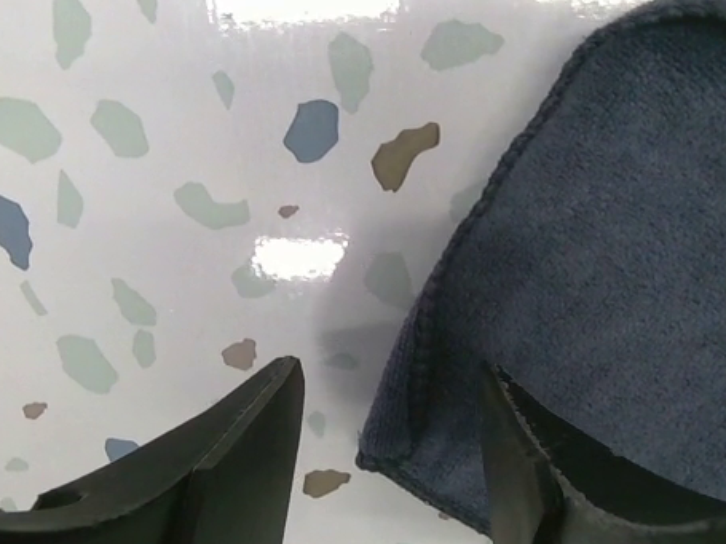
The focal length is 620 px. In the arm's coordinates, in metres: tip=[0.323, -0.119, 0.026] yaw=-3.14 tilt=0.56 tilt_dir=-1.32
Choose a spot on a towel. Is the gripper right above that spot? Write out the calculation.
Towel: pixel (686, 257)
Going straight down, the gripper lands at: (394, 356)
Gap right in the picture ≈ 0.068 m
Gap up in the picture ≈ 0.028 m
Picture right, in the arm's axes = (cos(yaw), sin(yaw)) = (cos(-3.14), sin(-3.14)) = (-1.000, -0.002)
Picture up, in the arm's axes = (-sin(yaw), cos(yaw)) = (0.002, -1.000)
Move = gap right × picture right + gap up × picture up = 0.068 × (-1.000, -0.002) + 0.028 × (0.002, -1.000) = (-0.068, -0.028) m
New position = tip + move = (0.323, -0.119) + (-0.068, -0.028) = (0.255, -0.147) m
Length of the move = √((-0.068)² + (-0.028)²) = 0.074 m
Lined up (within 0.02 m)? 0.074 ≥ 0.02, so no
